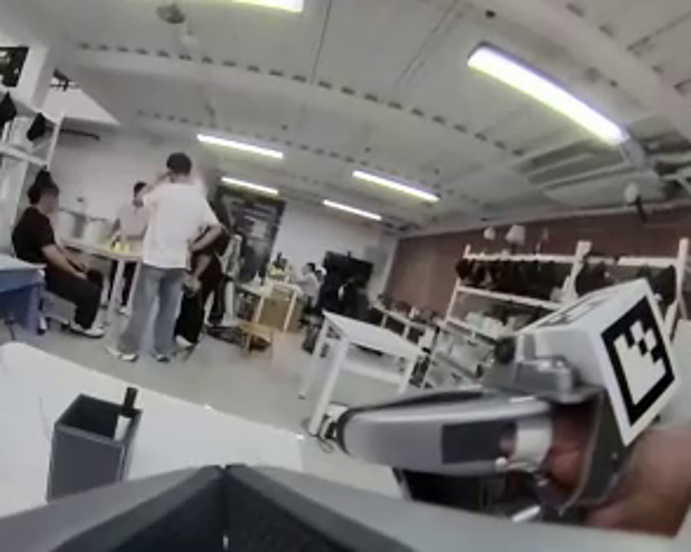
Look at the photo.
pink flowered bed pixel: Not in frame.
pixel of the holder: x=88, y=447
distance from camera to the point at x=130, y=362: 2.32m.
